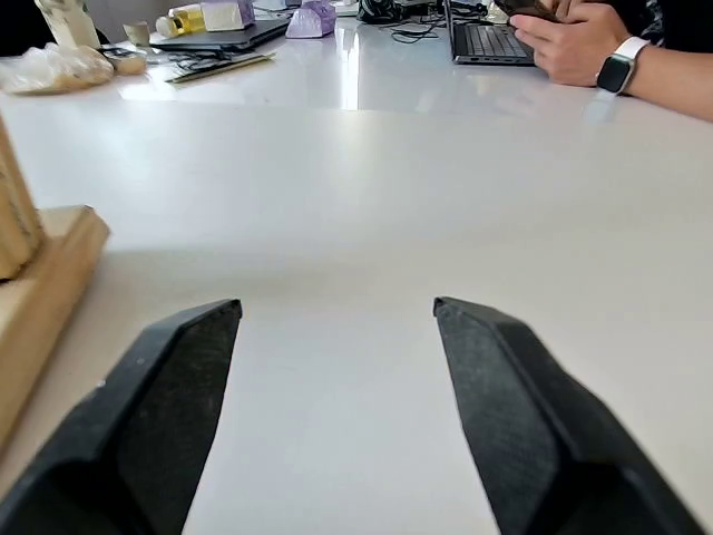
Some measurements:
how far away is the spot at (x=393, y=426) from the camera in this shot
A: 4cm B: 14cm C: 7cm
B
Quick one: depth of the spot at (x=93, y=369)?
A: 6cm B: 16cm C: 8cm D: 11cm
B
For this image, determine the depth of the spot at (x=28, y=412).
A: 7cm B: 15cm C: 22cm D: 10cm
B
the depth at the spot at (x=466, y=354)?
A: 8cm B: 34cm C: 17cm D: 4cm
A
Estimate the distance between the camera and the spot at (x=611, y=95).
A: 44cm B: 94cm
A
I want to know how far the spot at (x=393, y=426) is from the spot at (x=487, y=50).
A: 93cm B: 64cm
B
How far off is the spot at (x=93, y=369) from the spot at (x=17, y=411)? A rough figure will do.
3cm
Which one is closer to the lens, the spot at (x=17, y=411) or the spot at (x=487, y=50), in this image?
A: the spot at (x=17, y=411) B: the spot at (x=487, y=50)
A
